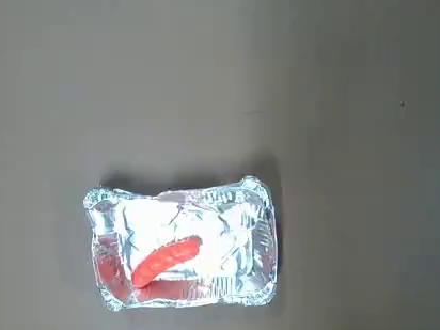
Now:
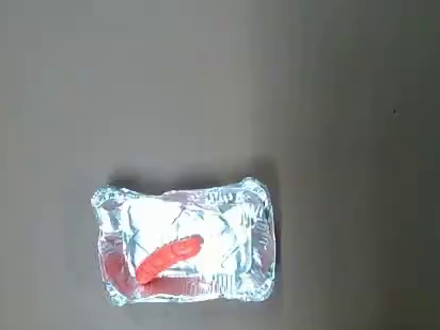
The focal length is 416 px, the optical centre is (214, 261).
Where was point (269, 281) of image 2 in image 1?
[271, 284]
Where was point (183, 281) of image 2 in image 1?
[181, 284]
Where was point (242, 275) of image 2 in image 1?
[243, 277]
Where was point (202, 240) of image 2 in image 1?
[200, 242]
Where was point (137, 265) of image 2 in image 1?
[133, 268]
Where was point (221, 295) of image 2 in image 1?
[221, 299]
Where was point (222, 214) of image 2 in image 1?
[221, 214]
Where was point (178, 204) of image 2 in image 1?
[175, 204]
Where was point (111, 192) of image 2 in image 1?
[104, 193]
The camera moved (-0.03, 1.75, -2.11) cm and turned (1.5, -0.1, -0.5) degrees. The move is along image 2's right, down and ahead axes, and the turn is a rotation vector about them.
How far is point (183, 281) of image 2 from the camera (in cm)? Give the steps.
Match in image 1: (181, 284)
Lens distortion: small
Without the rotation = (181, 284) rotated by (-1.5, 0.1, 0.5) degrees = (181, 295)
Parallax in y = 295 - 281 = 14 px
Pixels from centre = 295 - 261 = 34 px
Depth = (focal length * move down - pixels from centre * move ahead) / parallax = (416 * 1.75 - 34 * (-2.11)) / 14 = (728 - (-71.74)) / 14 = 799.74 / 14 = 57.1 cm
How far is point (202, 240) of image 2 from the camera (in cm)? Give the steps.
Match in image 1: (200, 242)
Lens distortion: small
Without the rotation = (200, 242) rotated by (-1.5, 0.1, 0.5) degrees = (201, 253)
Parallax in y = 253 - 240 = 13 px
Pixels from centre = 253 - 261 = -8 px
Depth = (focal length * move down - pixels from centre * move ahead) / parallax = (416 * 1.75 - (-8) * (-2.11)) / 13 = (728 - 16.88) / 13 = 711.12 / 13 = 54.7 cm
